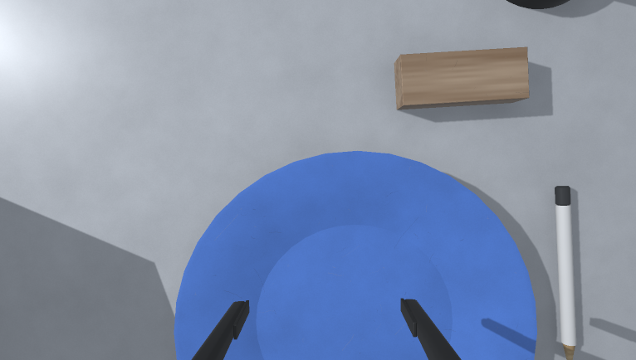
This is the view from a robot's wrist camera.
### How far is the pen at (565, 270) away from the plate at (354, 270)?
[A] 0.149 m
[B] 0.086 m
[A] 0.149 m

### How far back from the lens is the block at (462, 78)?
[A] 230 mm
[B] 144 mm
[A] 230 mm

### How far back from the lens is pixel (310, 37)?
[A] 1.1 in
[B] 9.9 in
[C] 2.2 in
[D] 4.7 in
[B] 9.9 in

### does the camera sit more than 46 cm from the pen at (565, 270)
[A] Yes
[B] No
[B] No

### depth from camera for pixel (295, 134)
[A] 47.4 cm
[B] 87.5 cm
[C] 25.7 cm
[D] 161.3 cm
[C] 25.7 cm

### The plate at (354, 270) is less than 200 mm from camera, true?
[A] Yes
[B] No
[B] No

